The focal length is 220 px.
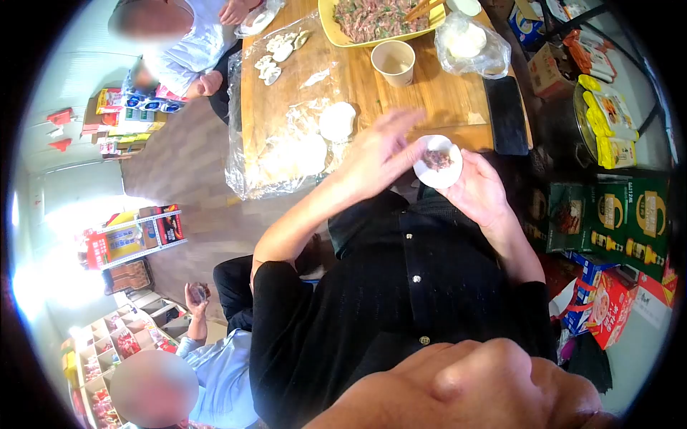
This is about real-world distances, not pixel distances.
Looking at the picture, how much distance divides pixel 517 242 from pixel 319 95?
477 millimetres

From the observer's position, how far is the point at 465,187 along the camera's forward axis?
0.303 meters

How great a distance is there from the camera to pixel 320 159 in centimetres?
43.9

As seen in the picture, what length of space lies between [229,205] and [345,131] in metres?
1.418

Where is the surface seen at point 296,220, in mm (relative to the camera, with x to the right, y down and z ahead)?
(-74, 3, 310)

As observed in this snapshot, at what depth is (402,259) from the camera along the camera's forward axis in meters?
0.303

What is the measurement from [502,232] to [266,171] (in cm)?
49.8

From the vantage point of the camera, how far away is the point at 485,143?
334mm

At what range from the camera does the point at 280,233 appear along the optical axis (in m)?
0.328

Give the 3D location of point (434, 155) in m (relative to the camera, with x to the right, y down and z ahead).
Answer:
(0.128, -0.094, 0.300)

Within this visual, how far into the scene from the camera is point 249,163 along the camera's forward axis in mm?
505

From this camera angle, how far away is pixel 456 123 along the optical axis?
0.348m

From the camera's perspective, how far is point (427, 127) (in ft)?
1.201

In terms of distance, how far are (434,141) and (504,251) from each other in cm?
21.6

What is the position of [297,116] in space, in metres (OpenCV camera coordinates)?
(-0.113, -0.225, 0.438)

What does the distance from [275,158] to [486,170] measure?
427 millimetres

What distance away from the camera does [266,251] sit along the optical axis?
34.1 cm

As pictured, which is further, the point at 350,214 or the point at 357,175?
the point at 350,214

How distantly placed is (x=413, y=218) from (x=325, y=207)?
0.616ft

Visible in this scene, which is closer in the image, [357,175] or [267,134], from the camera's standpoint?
[357,175]
